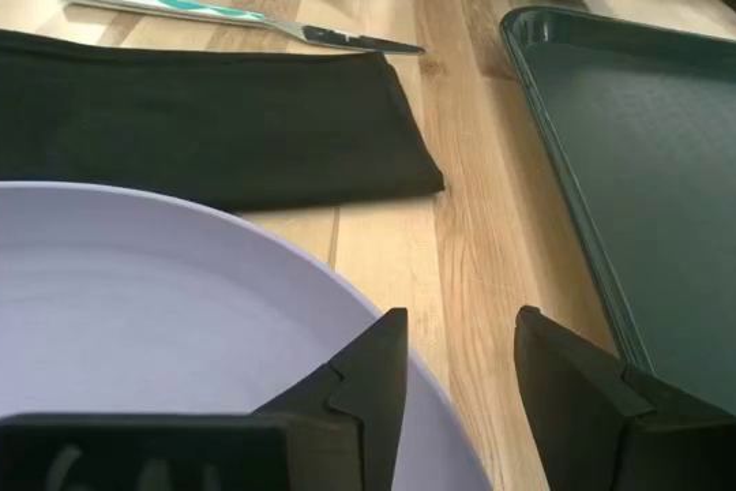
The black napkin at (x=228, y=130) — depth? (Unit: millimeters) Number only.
216
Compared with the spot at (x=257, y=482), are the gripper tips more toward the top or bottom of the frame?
top
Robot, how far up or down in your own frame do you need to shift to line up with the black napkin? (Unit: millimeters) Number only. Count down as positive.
-34
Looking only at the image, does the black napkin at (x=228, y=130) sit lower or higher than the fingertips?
higher
